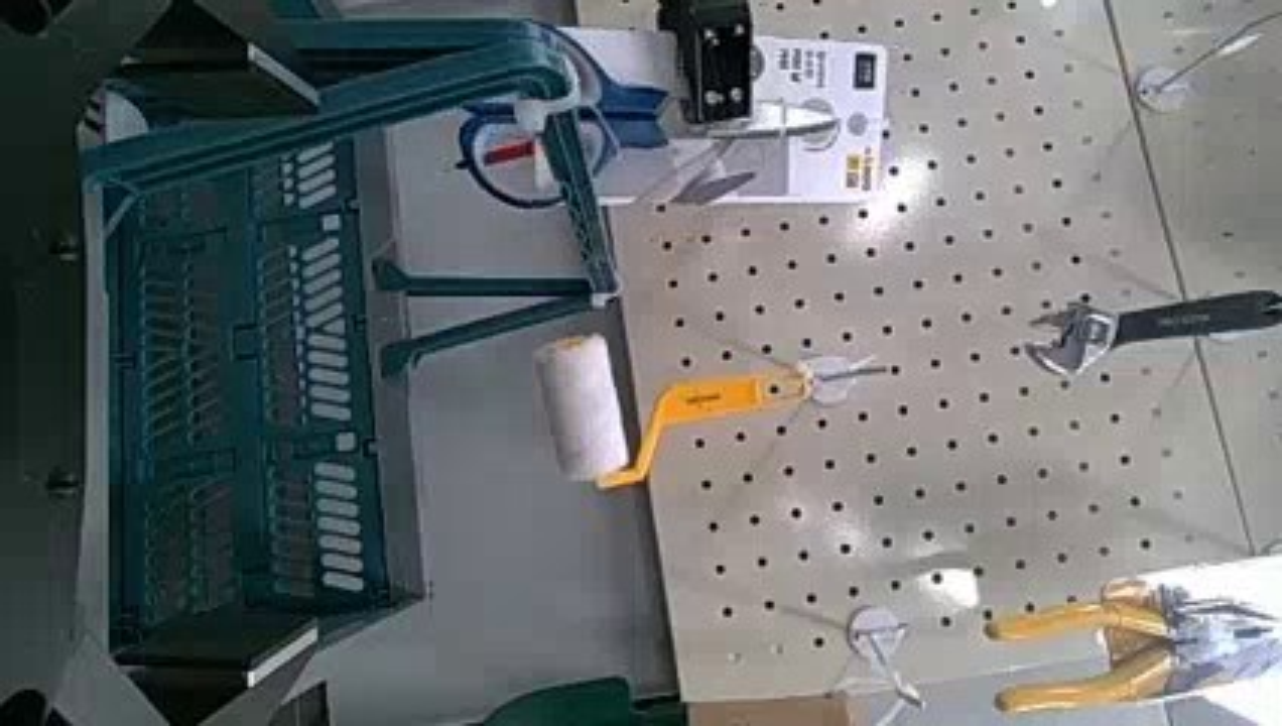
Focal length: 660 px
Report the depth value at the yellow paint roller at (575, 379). 37.7 centimeters
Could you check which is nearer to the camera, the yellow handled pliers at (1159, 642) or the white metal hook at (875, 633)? The yellow handled pliers
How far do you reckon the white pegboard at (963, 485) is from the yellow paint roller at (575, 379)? 28.2 centimeters
